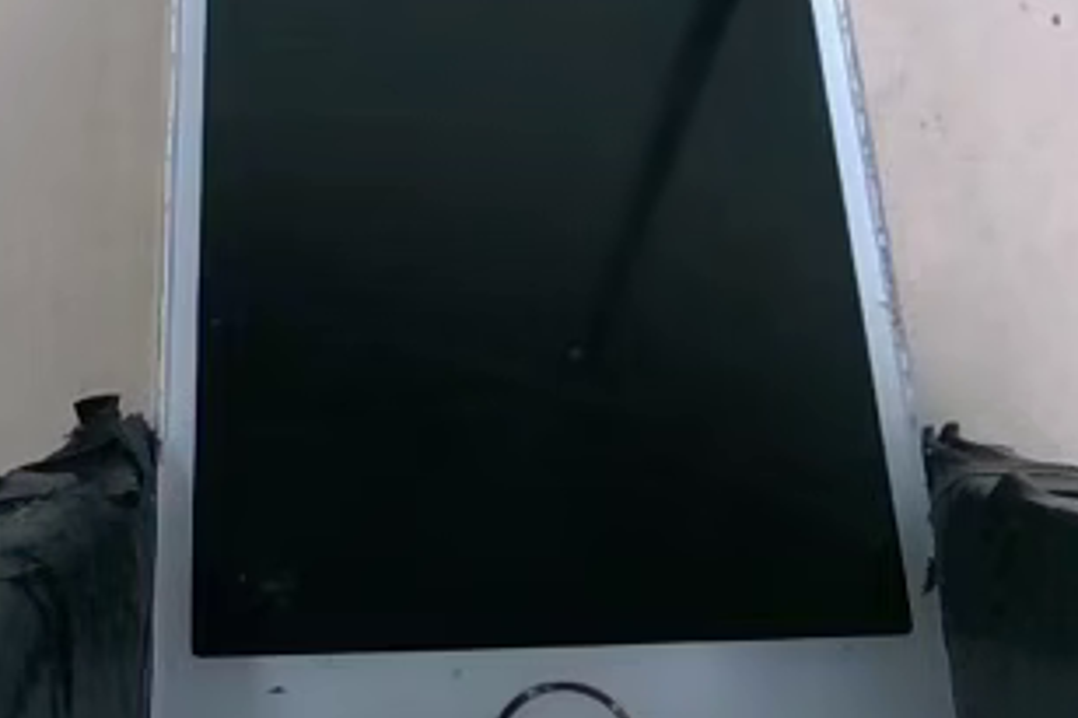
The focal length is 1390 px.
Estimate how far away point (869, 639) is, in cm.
9.4
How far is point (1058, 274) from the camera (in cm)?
11.0
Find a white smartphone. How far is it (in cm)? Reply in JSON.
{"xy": [544, 530], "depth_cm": 9.7}
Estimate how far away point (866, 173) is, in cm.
10.9
